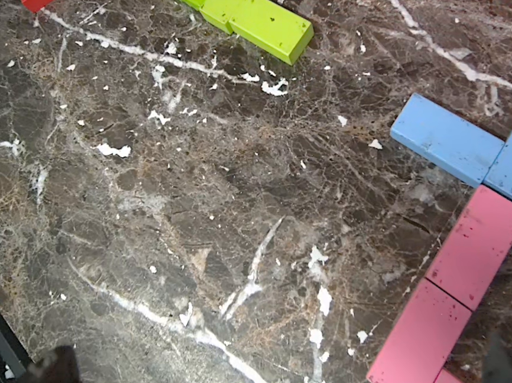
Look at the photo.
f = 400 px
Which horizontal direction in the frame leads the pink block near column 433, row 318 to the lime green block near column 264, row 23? Left
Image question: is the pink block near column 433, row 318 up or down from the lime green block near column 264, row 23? Down
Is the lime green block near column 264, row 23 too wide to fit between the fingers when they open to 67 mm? No
